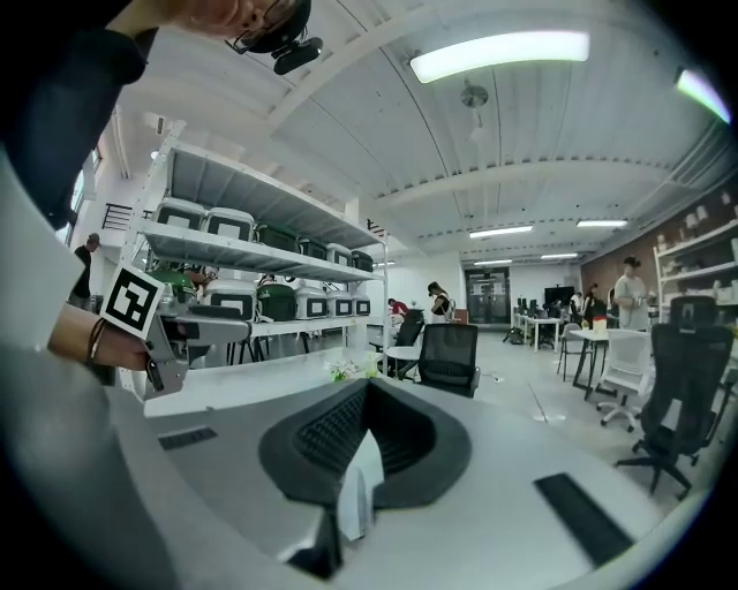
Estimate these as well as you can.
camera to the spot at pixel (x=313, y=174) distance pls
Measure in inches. About 71.5 inches.
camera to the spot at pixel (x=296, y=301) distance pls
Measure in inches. About 47.4 inches.
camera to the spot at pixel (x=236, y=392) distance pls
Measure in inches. About 30.6 inches.
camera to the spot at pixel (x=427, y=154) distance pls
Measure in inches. About 66.7 inches.
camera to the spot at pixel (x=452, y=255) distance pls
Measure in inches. About 190.1 inches.
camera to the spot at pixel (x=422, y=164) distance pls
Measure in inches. About 73.3 inches.
